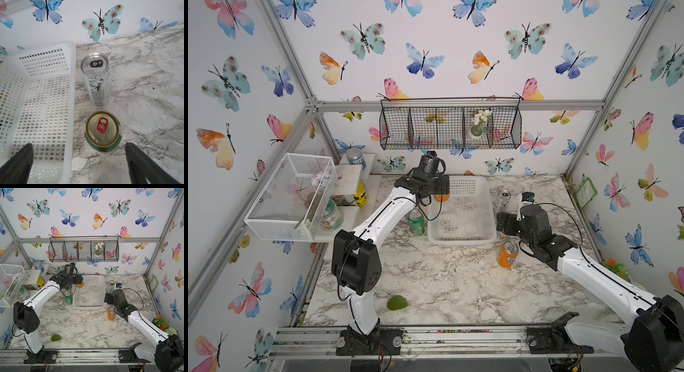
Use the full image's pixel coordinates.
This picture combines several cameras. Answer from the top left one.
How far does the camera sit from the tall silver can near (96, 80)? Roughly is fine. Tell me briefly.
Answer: 0.19 m from the camera.
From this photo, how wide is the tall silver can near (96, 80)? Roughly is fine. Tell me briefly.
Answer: Maybe 0.05 m.
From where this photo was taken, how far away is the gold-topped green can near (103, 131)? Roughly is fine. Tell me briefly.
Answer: Roughly 0.17 m from the viewpoint.
